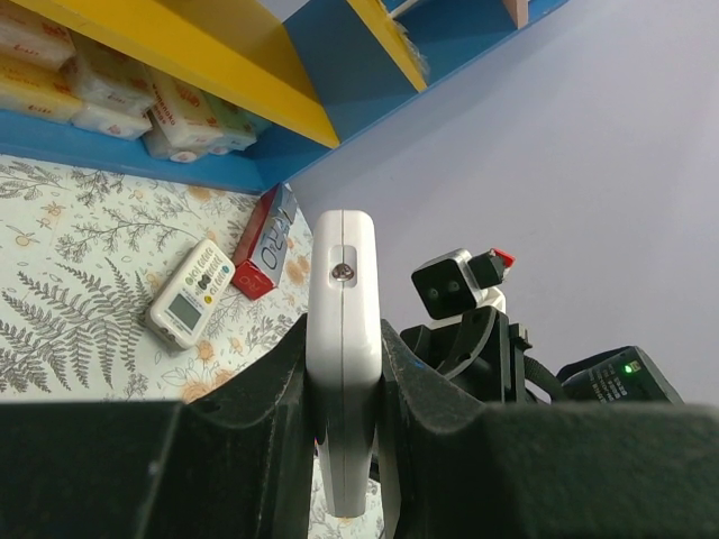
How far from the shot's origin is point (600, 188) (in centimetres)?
62.3

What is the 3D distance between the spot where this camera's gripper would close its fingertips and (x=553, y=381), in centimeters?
18.3

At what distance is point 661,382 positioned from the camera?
0.253 meters

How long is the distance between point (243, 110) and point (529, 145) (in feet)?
1.358

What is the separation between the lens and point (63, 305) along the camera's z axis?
31.7cm

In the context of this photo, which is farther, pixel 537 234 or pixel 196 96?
pixel 537 234

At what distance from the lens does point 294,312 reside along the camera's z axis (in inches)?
23.12

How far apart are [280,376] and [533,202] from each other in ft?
2.126

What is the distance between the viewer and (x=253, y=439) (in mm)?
44

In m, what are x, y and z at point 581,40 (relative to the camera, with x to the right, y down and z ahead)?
(0.326, -0.328, 0.615)

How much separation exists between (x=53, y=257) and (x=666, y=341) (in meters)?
0.733

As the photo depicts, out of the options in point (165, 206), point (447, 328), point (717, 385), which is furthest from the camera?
point (717, 385)

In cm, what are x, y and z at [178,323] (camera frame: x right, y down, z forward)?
(-14.7, 4.3, 37.4)

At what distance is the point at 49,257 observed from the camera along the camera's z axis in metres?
0.325

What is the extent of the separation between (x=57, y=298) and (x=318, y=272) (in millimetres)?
292

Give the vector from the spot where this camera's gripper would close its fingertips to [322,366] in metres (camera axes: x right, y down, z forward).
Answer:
(-0.005, 0.002, -0.053)

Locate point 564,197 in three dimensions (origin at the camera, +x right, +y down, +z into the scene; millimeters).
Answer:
(313, -112, 641)

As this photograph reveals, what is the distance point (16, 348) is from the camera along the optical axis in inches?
10.96

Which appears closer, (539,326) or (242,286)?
(242,286)

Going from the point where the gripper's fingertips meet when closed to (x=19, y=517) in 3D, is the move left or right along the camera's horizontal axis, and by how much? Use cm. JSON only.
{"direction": "left", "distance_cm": 2.1}

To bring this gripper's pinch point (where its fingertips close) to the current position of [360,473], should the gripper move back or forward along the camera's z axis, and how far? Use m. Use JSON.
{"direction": "back", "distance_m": 0.024}

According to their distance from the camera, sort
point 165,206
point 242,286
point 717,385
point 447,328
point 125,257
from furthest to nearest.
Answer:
point 717,385, point 242,286, point 165,206, point 125,257, point 447,328

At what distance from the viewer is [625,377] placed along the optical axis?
0.262m

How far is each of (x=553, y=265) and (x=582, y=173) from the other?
138mm

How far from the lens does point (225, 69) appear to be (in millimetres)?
390

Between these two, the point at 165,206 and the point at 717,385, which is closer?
the point at 165,206

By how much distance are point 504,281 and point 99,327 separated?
1.820 ft
